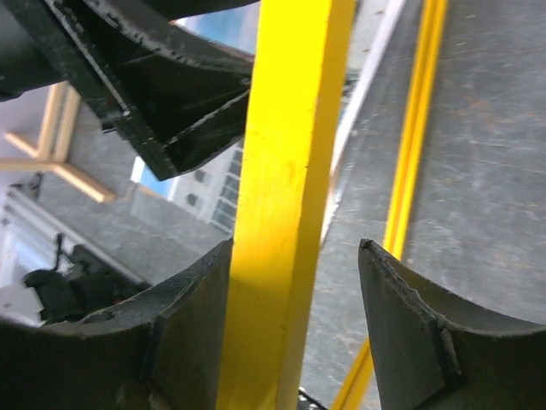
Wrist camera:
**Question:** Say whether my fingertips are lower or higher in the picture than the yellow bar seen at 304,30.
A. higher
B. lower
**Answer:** B

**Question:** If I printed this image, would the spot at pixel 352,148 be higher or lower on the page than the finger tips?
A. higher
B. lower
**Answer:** A

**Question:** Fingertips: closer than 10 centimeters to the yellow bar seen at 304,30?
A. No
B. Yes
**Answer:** B

